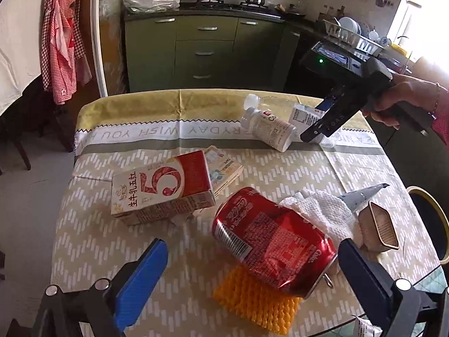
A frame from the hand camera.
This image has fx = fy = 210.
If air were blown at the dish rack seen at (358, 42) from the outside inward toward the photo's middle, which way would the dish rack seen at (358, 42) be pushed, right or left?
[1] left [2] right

[1] left

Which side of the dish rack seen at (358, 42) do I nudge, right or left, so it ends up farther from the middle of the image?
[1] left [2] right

[1] left

